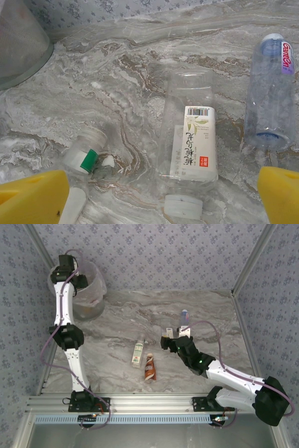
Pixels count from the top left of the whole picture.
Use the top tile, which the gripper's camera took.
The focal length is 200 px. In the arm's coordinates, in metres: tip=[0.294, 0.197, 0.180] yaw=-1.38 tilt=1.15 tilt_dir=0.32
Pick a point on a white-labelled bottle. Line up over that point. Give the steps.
White-labelled bottle: pixel (190, 139)
Going straight down, the gripper lands at: (200, 221)
Offset right in the image: about 0.003 m
Offset up in the image: about 0.079 m
Image right, in the arm's axes = (cos(yaw), sin(yaw)) = (cos(-1.38), sin(-1.38)) = (0.190, -0.982)
Image up, in the arm's axes = (-sin(yaw), cos(yaw)) = (0.982, 0.190)
Move = offset right * image right + offset up * image up = 0.003 * (0.190, -0.982) + 0.079 * (0.982, 0.190) = (0.078, 0.012) m
Target = tip + move = (0.294, 0.197) + (0.078, 0.012) = (0.372, 0.209) m
Length of the move = sqrt(0.078^2 + 0.012^2) = 0.079 m
Lined up to begin with (within 0.02 m)? 0.079 >= 0.02, so no
